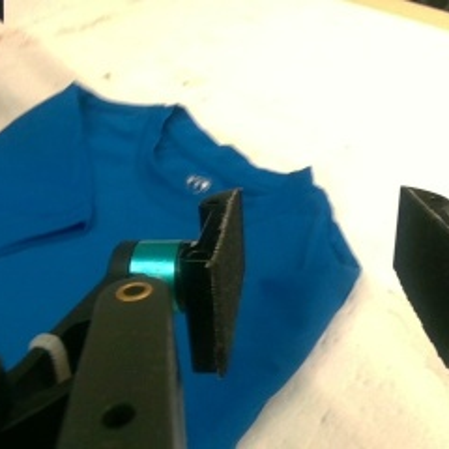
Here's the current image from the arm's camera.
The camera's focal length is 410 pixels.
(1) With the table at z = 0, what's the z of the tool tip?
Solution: 8.8 cm
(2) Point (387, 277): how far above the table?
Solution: 0.0 cm
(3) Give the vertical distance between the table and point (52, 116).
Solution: 1.7 cm
